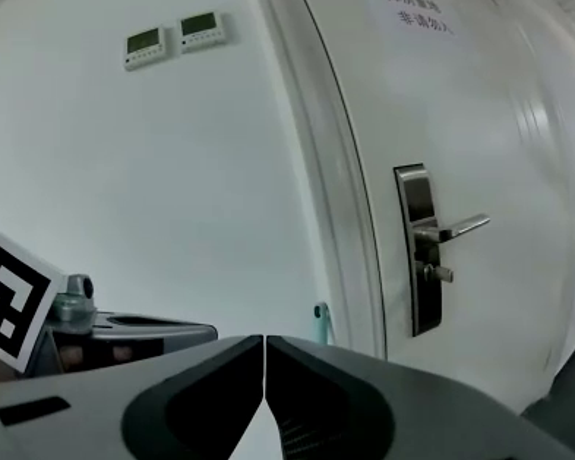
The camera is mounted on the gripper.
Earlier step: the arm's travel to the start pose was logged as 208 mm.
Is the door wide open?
No, it looks shut.
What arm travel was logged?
The logged arm travel was 208 mm.
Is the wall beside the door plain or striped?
Plain
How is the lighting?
The scene is fairly dim, with a cool, greyish cast.
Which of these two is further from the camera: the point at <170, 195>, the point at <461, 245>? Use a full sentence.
From the camera's viewpoint, the farther of the point at <170, 195> and the point at <461, 245> is the point at <461, 245>.
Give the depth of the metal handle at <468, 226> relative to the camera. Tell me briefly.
The metal handle at <468, 226> sits 0.352 m from the camera.
